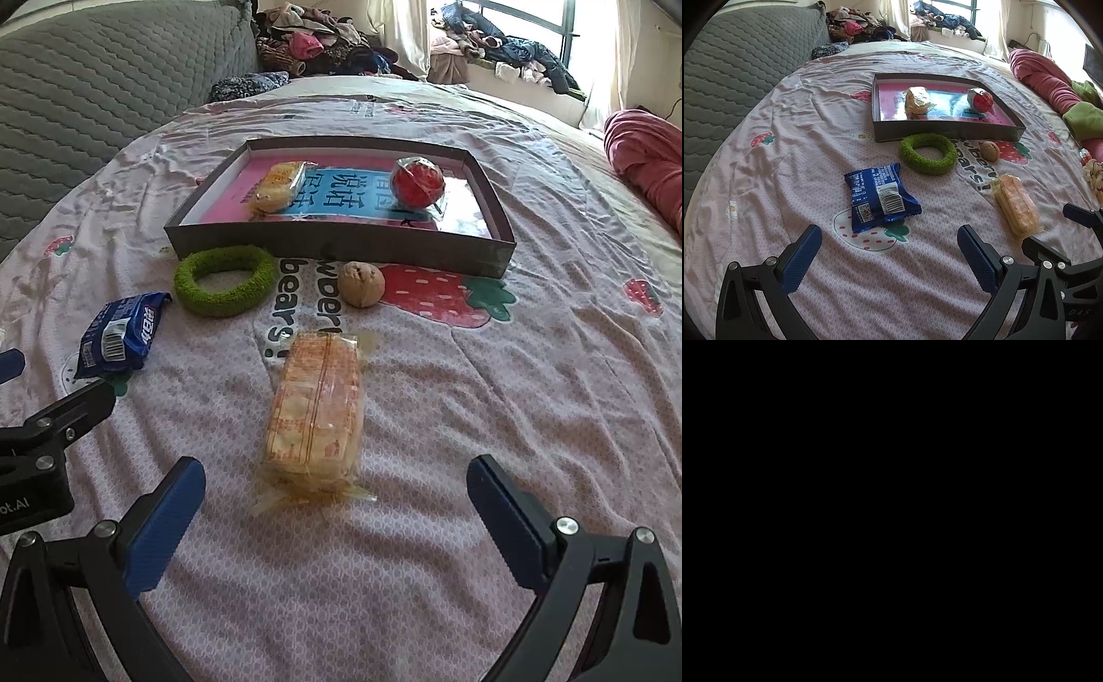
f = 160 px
Query: the blue packet located at x=880, y=198 further from lens than the point at x=796, y=77
Result: no
Query: The point at x=929, y=48 vs the point at x=793, y=267, which is nearer the lens? Tell me briefly.
Result: Should be the point at x=793, y=267.
Query: Estimate the camera's range to the point at x=1011, y=197. Answer in a sentence.
Result: It's roughly 146 mm from the lens.
